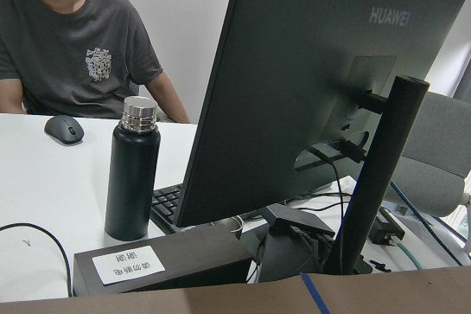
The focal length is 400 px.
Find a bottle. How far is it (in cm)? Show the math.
Location: (135, 144)
Edges: (111, 165), (154, 171)
Apparent span = sqrt((154 - 111)^2 + (171 - 165)^2) = 43 px
True span: about 6.5 cm
Distance = focal length * true span / apparent span = 400 * 6.5 / 43 = 60.5 cm
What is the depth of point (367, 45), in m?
0.50
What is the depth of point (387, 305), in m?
0.47
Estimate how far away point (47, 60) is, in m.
1.17
